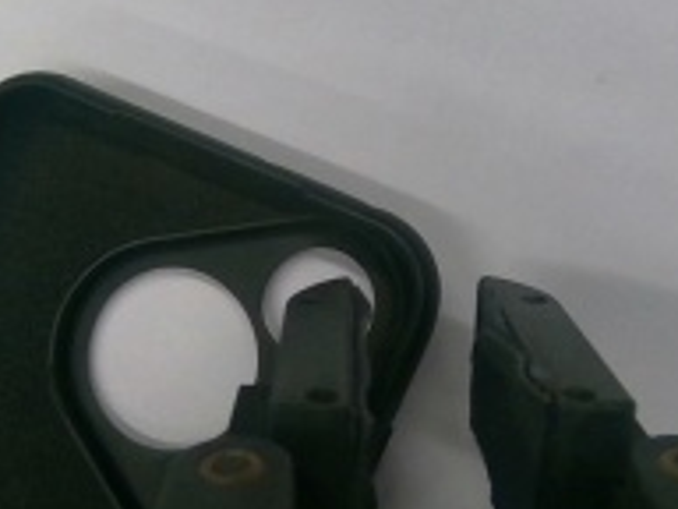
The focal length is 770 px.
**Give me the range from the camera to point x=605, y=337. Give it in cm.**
From the viewpoint of this photo, point x=605, y=337 is 11.5 cm away.

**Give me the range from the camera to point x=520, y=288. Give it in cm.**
From the viewpoint of this photo, point x=520, y=288 is 11.5 cm away.

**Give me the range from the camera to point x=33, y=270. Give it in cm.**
From the viewpoint of this photo, point x=33, y=270 is 12.7 cm away.

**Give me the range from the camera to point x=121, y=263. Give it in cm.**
From the viewpoint of this photo, point x=121, y=263 is 12.6 cm away.

